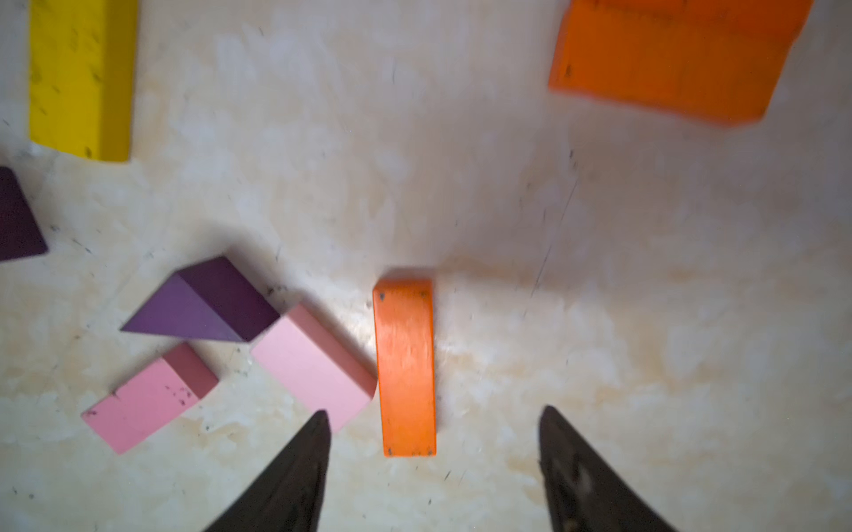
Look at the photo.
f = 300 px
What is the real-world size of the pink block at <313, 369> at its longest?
roughly 0.060m
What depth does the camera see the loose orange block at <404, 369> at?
roughly 0.153m
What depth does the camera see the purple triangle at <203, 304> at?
roughly 0.130m
